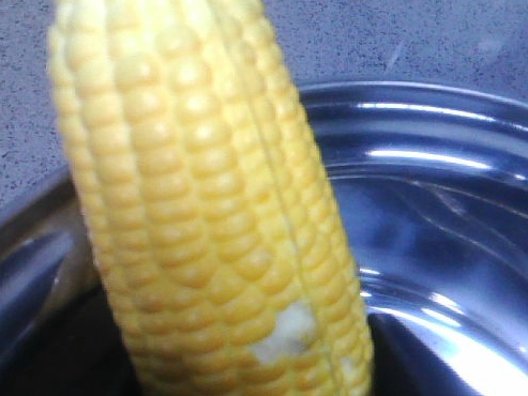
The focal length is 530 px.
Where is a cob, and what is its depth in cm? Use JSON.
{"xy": [224, 261], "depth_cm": 8.4}
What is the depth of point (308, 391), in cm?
9.1
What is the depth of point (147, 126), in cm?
8.0
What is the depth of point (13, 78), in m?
0.267
